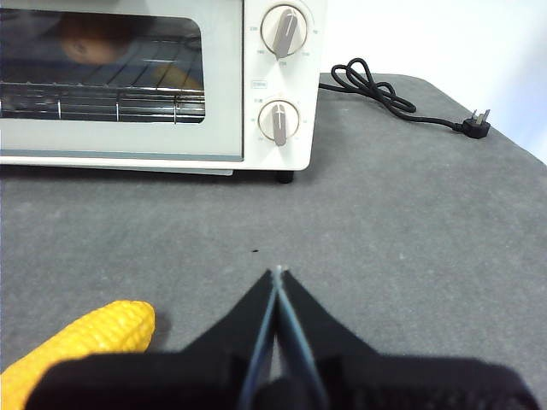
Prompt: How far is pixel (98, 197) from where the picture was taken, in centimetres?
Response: About 36.2 centimetres from the camera.

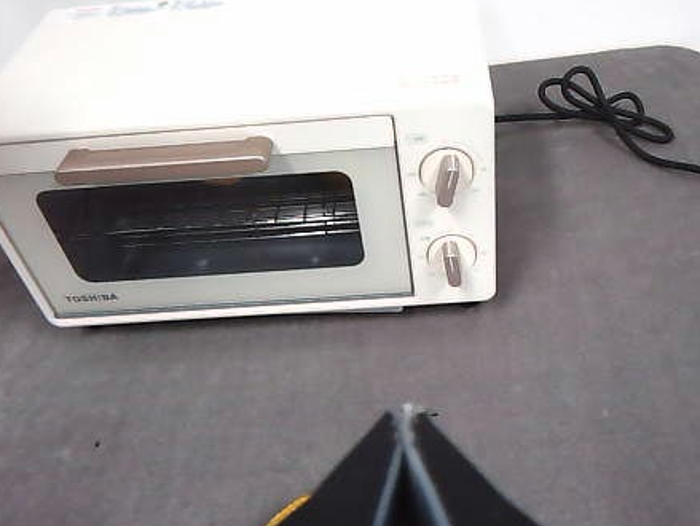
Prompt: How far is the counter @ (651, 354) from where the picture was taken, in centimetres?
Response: About 53.0 centimetres from the camera.

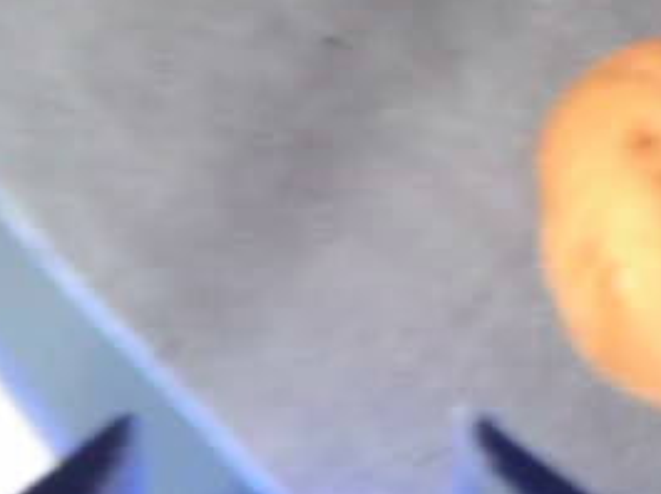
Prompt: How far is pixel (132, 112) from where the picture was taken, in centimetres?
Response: About 40.5 centimetres from the camera.

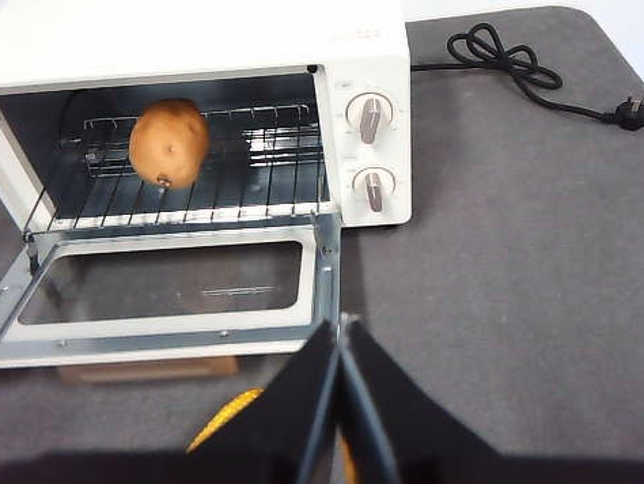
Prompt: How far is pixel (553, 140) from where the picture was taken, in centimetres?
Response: About 66.9 centimetres from the camera.

